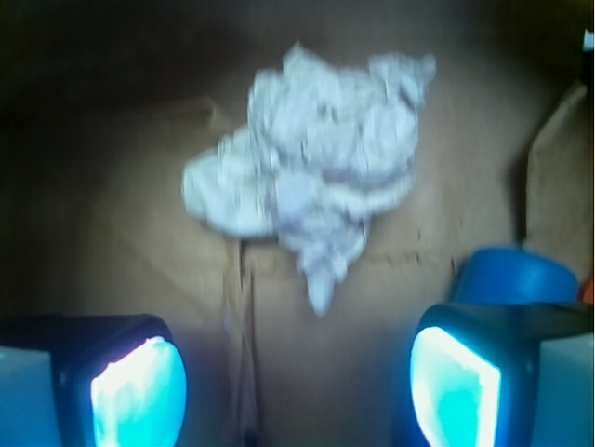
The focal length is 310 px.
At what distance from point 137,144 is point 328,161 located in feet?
0.248

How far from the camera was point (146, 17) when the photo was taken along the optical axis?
95 millimetres

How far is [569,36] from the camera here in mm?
102

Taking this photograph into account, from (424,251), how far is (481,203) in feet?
0.094

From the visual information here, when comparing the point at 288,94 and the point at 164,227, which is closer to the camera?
the point at 288,94

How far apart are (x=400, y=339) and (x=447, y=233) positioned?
4.2 centimetres

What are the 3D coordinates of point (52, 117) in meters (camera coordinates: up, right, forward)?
(0.041, -0.085, 0.107)

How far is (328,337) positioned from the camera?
10.5 cm

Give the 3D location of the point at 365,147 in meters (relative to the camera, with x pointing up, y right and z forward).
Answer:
(0.018, 0.019, 0.068)

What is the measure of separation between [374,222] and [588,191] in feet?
0.285

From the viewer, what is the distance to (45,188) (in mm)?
106

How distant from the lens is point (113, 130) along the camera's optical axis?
0.107 meters

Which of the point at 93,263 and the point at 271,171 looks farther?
the point at 93,263

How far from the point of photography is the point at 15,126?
0.107 m

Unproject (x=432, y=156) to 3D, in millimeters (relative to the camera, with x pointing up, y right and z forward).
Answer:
(26, 56, 112)

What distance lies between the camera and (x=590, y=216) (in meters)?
0.106

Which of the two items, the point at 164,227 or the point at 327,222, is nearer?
the point at 327,222

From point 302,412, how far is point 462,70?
13.9 cm

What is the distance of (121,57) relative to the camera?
10.2 centimetres

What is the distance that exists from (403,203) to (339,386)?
0.222ft

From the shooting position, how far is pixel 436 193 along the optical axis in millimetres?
111
